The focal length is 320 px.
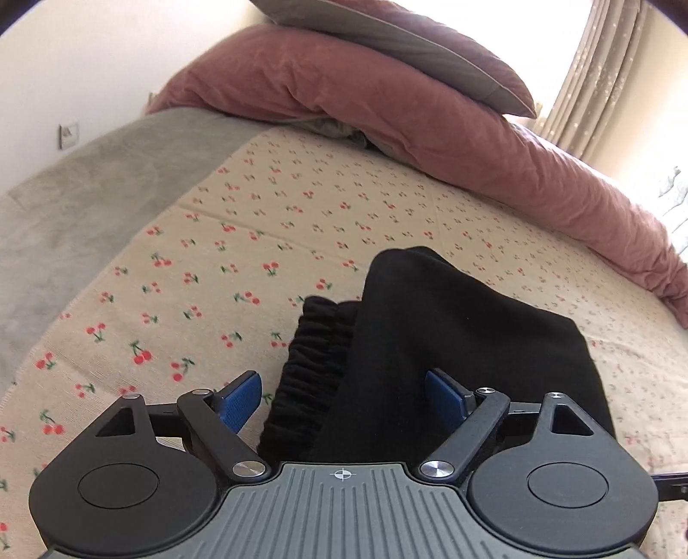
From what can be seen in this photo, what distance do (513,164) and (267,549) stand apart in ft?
2.13

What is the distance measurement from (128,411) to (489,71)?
73.1 centimetres

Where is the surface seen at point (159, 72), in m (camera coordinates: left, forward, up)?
(0.774, 0.923, 0.942)

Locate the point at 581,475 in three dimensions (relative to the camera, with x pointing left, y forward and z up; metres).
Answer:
(-0.052, 0.048, -0.039)

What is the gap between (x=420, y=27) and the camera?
0.45 meters

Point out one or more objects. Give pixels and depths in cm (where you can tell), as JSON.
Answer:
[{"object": "elastic waistband", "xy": [309, 356]}, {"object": "black pants", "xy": [452, 343]}, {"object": "grey pillow", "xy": [407, 47], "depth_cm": 49.7}, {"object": "pink duvet", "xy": [430, 129], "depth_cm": 50.1}, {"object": "cherry-print bed sheet", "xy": [258, 241], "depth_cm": 28.2}, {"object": "grey blanket", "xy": [76, 206], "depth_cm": 23.1}]

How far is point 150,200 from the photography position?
0.907 ft

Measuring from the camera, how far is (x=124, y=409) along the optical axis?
0.08 m

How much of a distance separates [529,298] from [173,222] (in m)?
0.42

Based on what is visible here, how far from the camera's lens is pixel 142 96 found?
0.92m

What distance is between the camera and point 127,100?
2.799 ft

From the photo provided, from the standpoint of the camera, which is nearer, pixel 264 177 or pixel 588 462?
pixel 588 462

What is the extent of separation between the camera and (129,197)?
27.0 centimetres

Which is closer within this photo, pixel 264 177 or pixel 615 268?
pixel 264 177

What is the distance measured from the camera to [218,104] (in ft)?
1.61

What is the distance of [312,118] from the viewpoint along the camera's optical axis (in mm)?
528

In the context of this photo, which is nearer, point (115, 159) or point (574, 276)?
point (115, 159)

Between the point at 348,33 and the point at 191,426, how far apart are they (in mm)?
727
